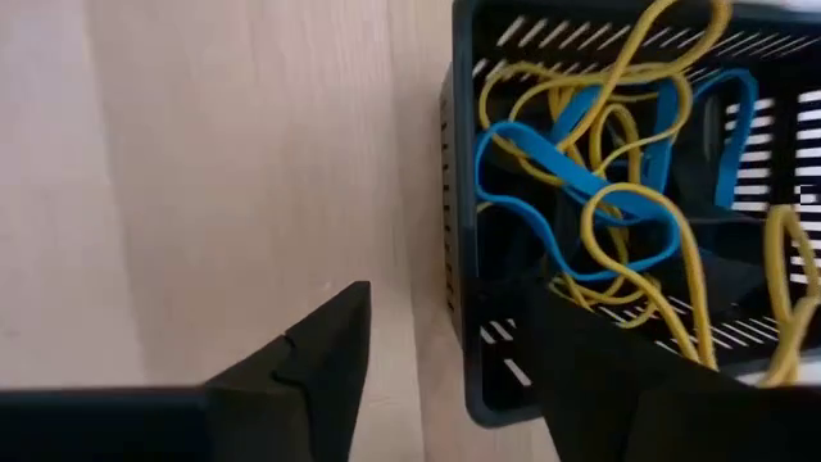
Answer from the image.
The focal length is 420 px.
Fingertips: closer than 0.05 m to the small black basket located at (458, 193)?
yes
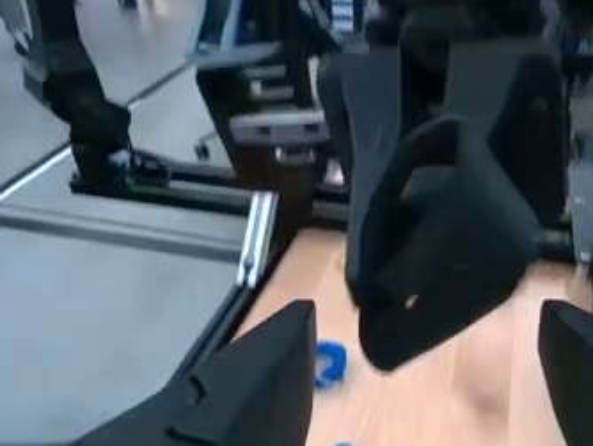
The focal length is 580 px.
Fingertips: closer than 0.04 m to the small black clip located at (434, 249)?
yes
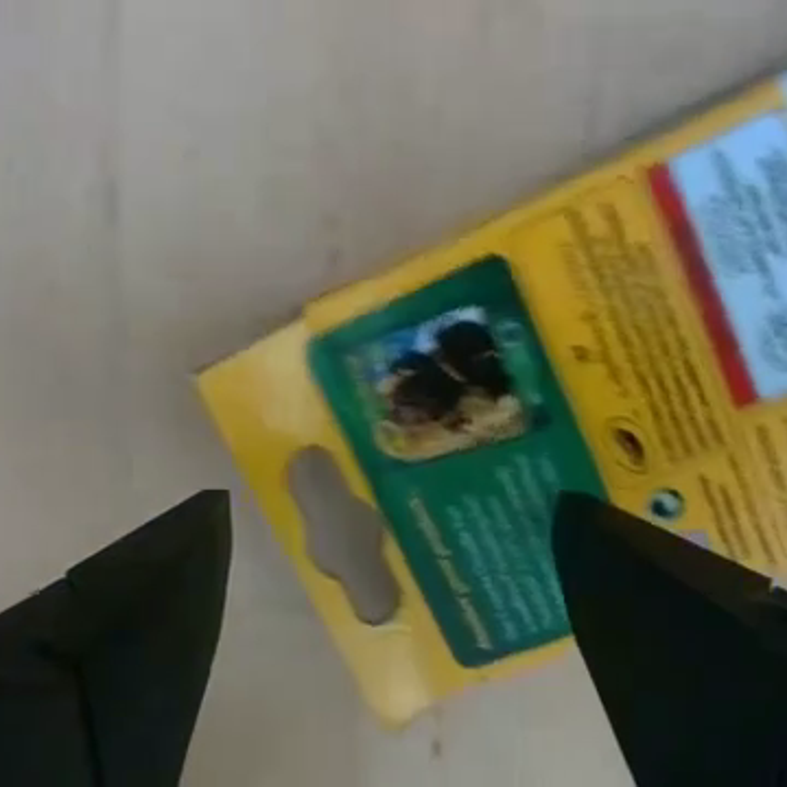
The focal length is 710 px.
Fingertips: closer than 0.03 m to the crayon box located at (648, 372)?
no
